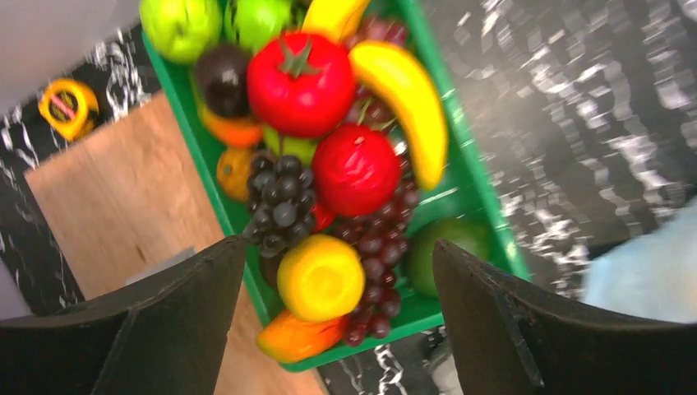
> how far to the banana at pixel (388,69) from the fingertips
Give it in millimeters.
I estimate 182 mm.
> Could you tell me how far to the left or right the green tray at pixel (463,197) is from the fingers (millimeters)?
From here, 123 mm to the right.
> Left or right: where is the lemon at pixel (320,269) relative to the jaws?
Easy: left.
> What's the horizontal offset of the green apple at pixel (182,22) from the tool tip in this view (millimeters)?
From here, 125 mm to the left.
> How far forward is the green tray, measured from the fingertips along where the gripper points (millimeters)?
Approximately 148 mm.
